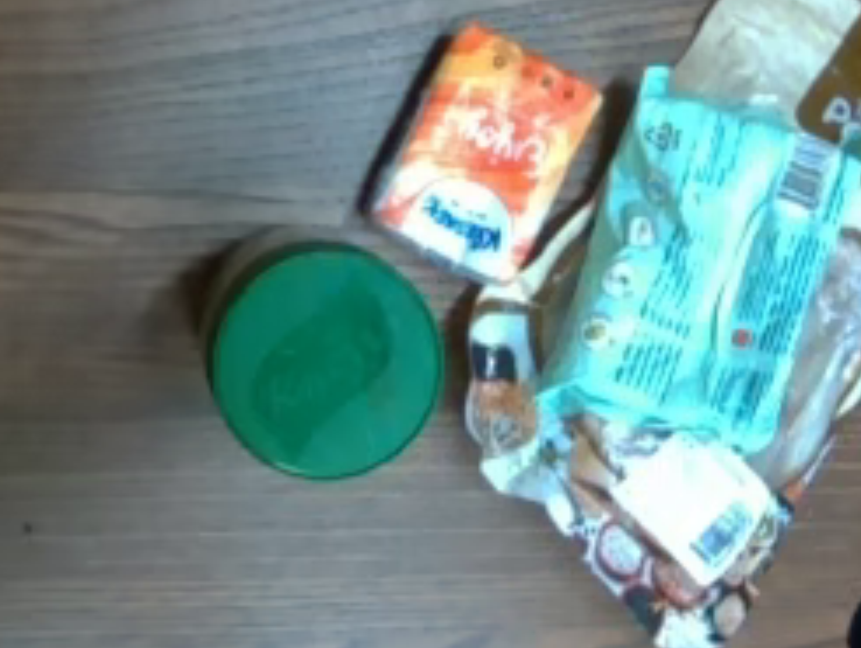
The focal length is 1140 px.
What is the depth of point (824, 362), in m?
0.396
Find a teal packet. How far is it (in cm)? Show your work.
Location: (726, 190)
Edges: (651, 423), (755, 114)
Size in pixels = √((755 - 651)² + (423 - 114)²) = 326 px
Real size ≈ 10.8 cm
Depth = focal length · real size / size in pixels = 1140 · 10.8 / 326 = 37.8 cm
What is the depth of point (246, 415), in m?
0.315
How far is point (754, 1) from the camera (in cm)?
41.3
